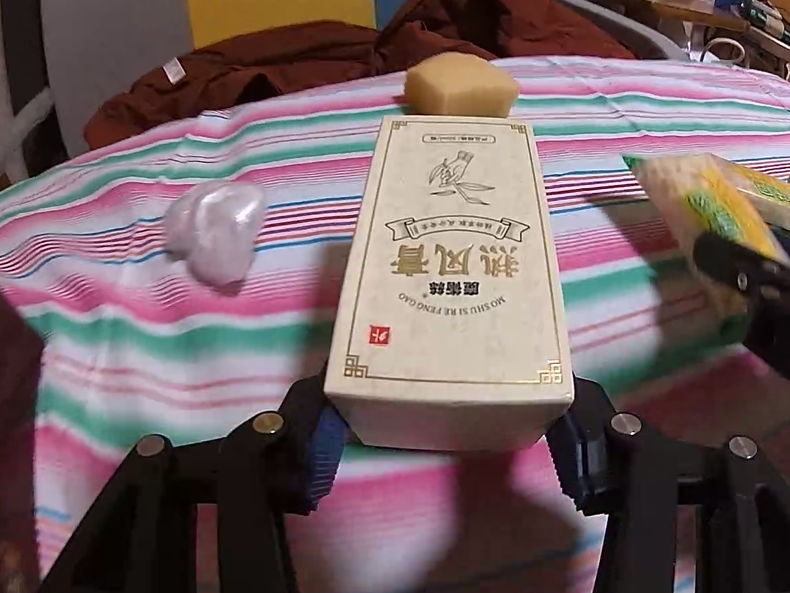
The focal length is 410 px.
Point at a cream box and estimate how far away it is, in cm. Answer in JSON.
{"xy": [448, 336], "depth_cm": 8.5}
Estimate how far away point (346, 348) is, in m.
0.08
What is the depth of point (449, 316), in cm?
8.8
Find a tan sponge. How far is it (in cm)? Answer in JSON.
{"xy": [448, 82], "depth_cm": 25.6}
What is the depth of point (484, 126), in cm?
13.1
